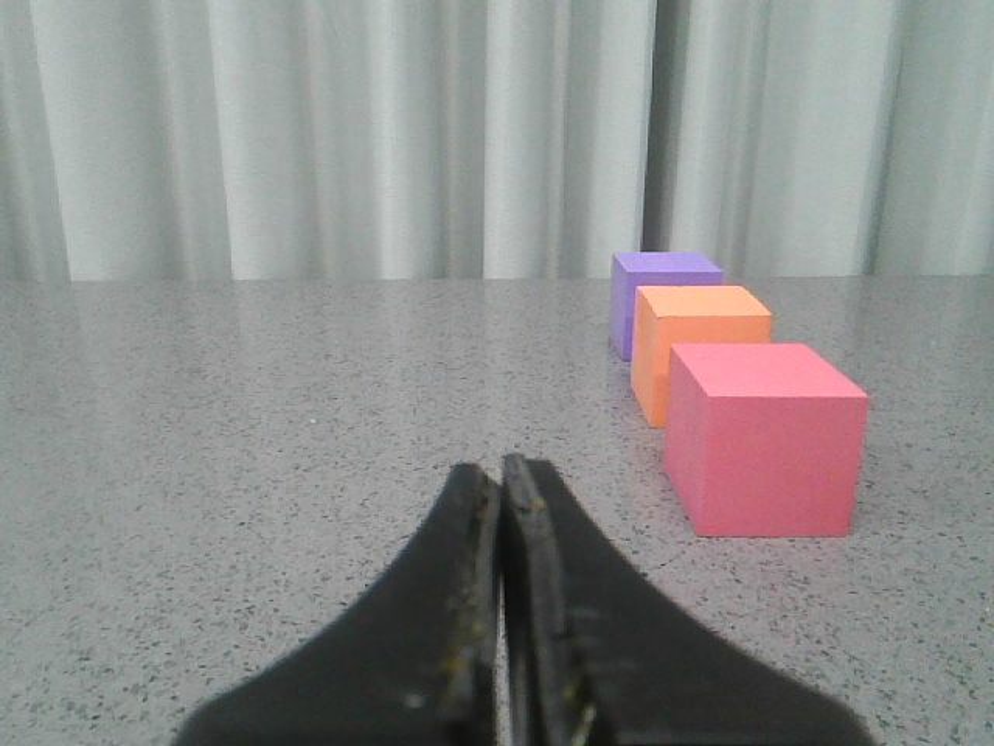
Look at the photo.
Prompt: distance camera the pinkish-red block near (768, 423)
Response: About 28.5 cm.

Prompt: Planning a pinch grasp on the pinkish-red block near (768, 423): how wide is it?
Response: About 8.1 cm.

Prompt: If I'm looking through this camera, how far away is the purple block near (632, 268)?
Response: About 48.2 cm.

